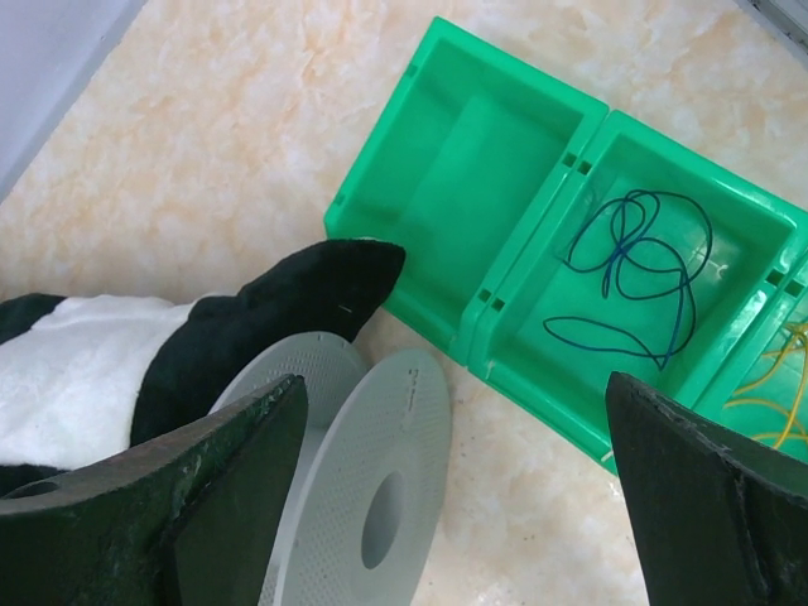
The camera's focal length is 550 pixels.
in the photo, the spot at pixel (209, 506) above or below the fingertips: below
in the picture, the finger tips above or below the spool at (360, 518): above
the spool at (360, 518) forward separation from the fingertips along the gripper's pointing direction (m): 0.017
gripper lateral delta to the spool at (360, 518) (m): 0.052 left
